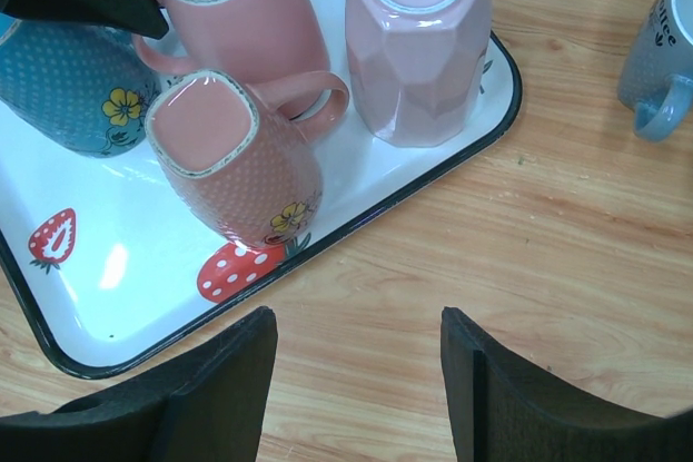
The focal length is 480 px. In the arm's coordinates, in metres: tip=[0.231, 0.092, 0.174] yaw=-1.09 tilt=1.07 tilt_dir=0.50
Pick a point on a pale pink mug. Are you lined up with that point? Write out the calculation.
Pale pink mug: pixel (234, 153)
Spot straight below the gripper: (377, 338)
Gap right in the picture ~ -0.062 m
Gap up in the picture ~ 0.078 m
Picture right, in the arm's axes = (cos(yaw), sin(yaw)) = (cos(-1.09), sin(-1.09)) = (0.462, -0.887)
Picture up, in the arm's axes = (-sin(yaw), cos(yaw)) = (0.887, 0.462)
Move = gap right * picture right + gap up * picture up = -0.062 * (0.462, -0.887) + 0.078 * (0.887, 0.462) = (0.041, 0.091) m
Goal = tip + move = (0.231, 0.092) + (0.041, 0.091) = (0.272, 0.183) m
Length of the move = sqrt(0.041**2 + 0.091**2) = 0.100 m
Lined up (within 0.02 m)? 0.100 >= 0.02, so no
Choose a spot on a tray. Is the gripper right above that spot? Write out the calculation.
Tray: pixel (116, 301)
Spot straight below the gripper: (377, 338)
Gap right in the picture ~ -0.173 m
Gap up in the picture ~ 0.023 m
Picture right, in the arm's axes = (cos(yaw), sin(yaw)) = (cos(-1.09), sin(-1.09)) = (0.462, -0.887)
Picture up, in the arm's axes = (-sin(yaw), cos(yaw)) = (0.887, 0.462)
Move = gap right * picture right + gap up * picture up = -0.173 * (0.462, -0.887) + 0.023 * (0.887, 0.462) = (-0.060, 0.164) m
Goal = tip + move = (0.231, 0.092) + (-0.060, 0.164) = (0.171, 0.256) m
Length of the move = sqrt((-0.060)**2 + 0.164**2) = 0.175 m
Lined up (within 0.02 m)? 0.175 >= 0.02, so no
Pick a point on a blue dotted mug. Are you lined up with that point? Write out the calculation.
Blue dotted mug: pixel (60, 69)
Spot straight below the gripper: (377, 338)
Gap right in the picture ~ -0.170 m
Gap up in the picture ~ 0.139 m
Picture right, in the arm's axes = (cos(yaw), sin(yaw)) = (cos(-1.09), sin(-1.09)) = (0.462, -0.887)
Picture up, in the arm's axes = (-sin(yaw), cos(yaw)) = (0.887, 0.462)
Move = gap right * picture right + gap up * picture up = -0.170 * (0.462, -0.887) + 0.139 * (0.887, 0.462) = (0.045, 0.215) m
Goal = tip + move = (0.231, 0.092) + (0.045, 0.215) = (0.276, 0.307) m
Length of the move = sqrt(0.045**2 + 0.215**2) = 0.220 m
Lined up (within 0.02 m)? 0.220 >= 0.02, so no
